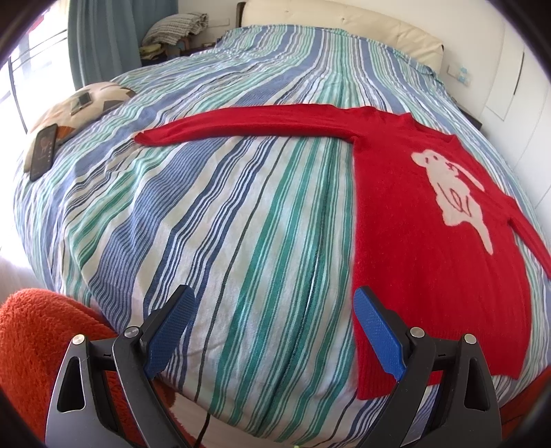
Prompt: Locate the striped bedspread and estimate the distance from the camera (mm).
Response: (214, 220), 178mm

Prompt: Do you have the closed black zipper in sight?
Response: nope

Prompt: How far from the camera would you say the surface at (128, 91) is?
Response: 390mm

